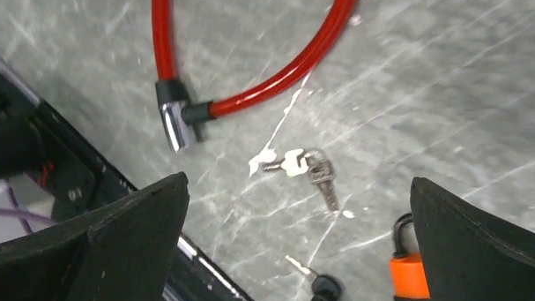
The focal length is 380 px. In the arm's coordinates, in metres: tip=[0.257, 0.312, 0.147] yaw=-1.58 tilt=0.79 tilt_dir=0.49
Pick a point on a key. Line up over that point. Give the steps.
Key: at (322, 174)
Where the gripper would land: (387, 128)
Gap right in the image ≈ -0.049 m
Gap up in the image ≈ -0.039 m
Image right, in the arm's axes = (cos(yaw), sin(yaw)) = (cos(-1.58), sin(-1.58)) = (-0.009, -1.000)
Image up, in the arm's axes = (-sin(yaw), cos(yaw)) = (1.000, -0.009)
Move = gap right · image right + gap up · image up = -0.049 · (-0.009, -1.000) + (-0.039) · (1.000, -0.009) = (-0.039, 0.049) m
Target = tip + move = (0.257, 0.312) + (-0.039, 0.049) = (0.218, 0.361) m
Distance to move = √((-0.039)² + 0.049²) = 0.063 m
Lined up before moving (within 0.02 m)? 0.063 ≥ 0.02, so no
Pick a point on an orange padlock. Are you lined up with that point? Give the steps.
Orange padlock: at (412, 299)
Where the gripper would land: (387, 128)
Gap right in the image ≈ 0.028 m
Gap up in the image ≈ -0.114 m
Image right, in the arm's axes = (cos(yaw), sin(yaw)) = (cos(-1.58), sin(-1.58)) = (-0.009, -1.000)
Image up, in the arm's axes = (-sin(yaw), cos(yaw)) = (1.000, -0.009)
Move = gap right · image right + gap up · image up = 0.028 · (-0.009, -1.000) + (-0.114) · (1.000, -0.009) = (-0.114, -0.027) m
Target = tip + move = (0.257, 0.312) + (-0.114, -0.027) = (0.143, 0.285) m
Distance to move = √((-0.114)² + (-0.027)²) = 0.117 m
Lined up (within 0.02 m)? 0.117 ≥ 0.02, so no
